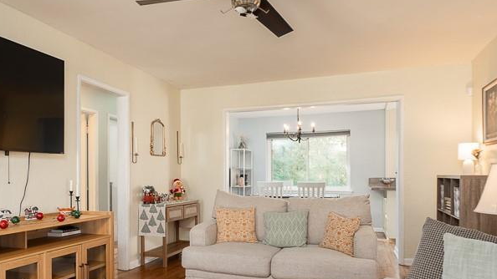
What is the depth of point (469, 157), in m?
4.199
